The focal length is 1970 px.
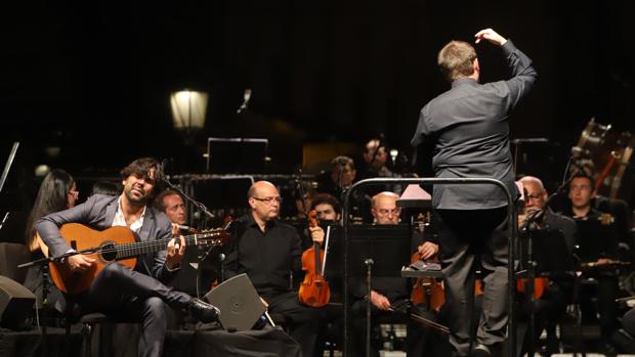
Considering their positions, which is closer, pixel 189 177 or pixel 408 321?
pixel 408 321

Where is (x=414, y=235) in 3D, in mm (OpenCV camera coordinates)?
(771, 457, 15727)

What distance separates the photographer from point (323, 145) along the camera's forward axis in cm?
2709

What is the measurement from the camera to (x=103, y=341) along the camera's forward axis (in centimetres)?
1426

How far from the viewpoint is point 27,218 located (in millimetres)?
15937

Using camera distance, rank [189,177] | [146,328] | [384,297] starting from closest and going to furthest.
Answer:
[146,328], [384,297], [189,177]

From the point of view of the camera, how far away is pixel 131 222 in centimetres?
1407

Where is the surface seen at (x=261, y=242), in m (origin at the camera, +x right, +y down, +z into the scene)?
(-0.46, 0.53, 16.33)

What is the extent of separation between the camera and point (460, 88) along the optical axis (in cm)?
1093

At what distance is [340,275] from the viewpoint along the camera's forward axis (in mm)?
15133

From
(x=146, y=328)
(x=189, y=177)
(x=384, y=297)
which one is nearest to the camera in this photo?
(x=146, y=328)

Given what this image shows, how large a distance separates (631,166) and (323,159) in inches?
268

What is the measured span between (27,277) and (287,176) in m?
7.48

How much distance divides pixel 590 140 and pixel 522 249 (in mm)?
6950

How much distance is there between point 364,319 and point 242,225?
156 centimetres

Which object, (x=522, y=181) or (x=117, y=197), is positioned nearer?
(x=117, y=197)

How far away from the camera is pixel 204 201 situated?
1952 cm

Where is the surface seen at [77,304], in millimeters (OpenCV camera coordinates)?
(-1661, 871, 13648)

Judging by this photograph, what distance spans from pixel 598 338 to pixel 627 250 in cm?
89

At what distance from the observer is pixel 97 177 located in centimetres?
1987

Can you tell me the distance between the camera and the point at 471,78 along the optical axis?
36.2 feet

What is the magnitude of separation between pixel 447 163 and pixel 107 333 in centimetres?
416

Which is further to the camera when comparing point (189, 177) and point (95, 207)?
point (189, 177)
